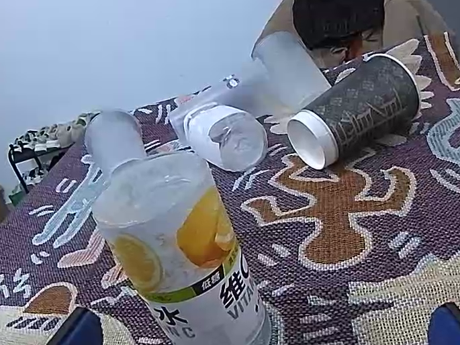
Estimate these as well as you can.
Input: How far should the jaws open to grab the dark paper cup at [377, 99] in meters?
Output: About 0.070 metres across.
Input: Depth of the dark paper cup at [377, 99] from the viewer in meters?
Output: It's roughly 0.414 metres from the lens.
